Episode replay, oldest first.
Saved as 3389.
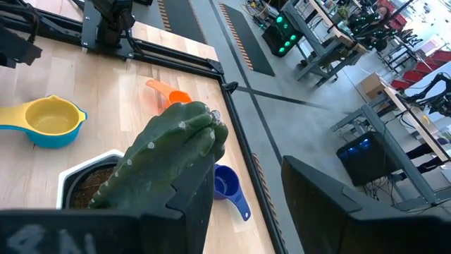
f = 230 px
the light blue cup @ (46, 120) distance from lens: 0.4m
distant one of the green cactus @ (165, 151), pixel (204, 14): pixel (204, 14)
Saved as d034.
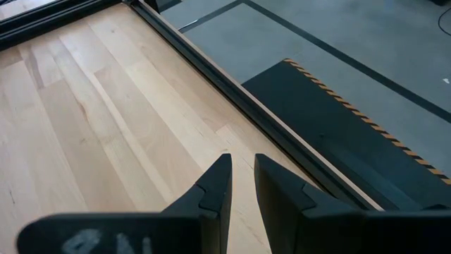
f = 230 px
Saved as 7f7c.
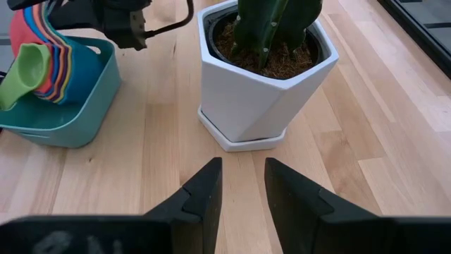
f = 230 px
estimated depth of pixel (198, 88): 0.4m
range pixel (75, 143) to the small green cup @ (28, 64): 0.1m
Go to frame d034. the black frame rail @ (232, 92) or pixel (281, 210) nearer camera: pixel (281, 210)
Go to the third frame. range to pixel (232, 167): 0.3m
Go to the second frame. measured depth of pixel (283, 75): 1.5m
